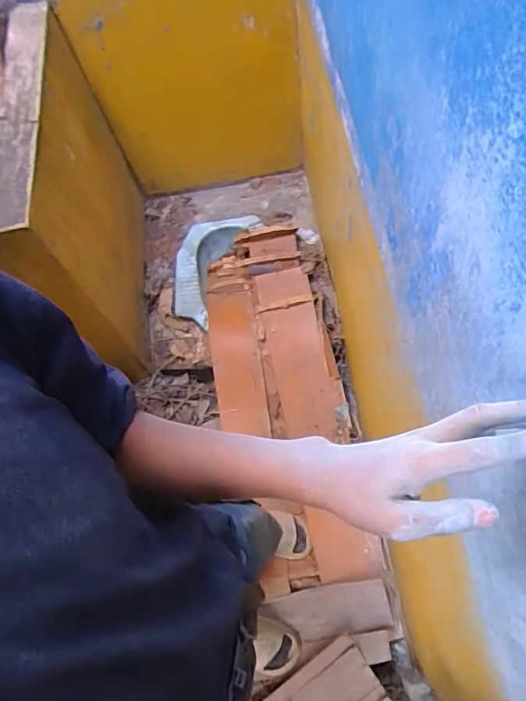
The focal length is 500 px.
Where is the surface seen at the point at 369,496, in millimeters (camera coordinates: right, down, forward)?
(72, 98, 337)

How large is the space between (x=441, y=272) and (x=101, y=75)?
57.55 inches

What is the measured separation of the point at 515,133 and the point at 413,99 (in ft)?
0.741

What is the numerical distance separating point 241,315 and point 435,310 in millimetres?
1070

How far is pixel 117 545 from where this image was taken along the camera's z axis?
0.285 metres

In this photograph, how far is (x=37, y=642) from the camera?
21.6 cm

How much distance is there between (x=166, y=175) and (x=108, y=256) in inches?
24.29

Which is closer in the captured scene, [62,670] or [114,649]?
[62,670]

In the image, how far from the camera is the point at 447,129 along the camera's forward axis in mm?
451

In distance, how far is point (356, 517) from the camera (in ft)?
1.123

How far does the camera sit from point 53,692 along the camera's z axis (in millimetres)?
214

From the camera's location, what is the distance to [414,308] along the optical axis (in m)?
0.682

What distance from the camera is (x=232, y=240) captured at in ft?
5.936

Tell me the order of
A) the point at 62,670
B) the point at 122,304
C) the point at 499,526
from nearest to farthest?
1. the point at 62,670
2. the point at 499,526
3. the point at 122,304

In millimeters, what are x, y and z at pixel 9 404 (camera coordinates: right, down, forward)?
(-126, 27, 261)

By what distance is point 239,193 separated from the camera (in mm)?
1903

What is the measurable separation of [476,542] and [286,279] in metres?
1.188

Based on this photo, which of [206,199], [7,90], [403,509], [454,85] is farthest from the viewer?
[206,199]

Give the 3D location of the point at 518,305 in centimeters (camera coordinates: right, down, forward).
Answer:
(19.6, -3.4, 37.4)

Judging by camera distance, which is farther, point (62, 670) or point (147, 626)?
point (147, 626)

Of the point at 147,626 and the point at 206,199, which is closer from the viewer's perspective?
the point at 147,626

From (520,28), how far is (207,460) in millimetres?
364

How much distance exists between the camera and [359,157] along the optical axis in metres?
0.892
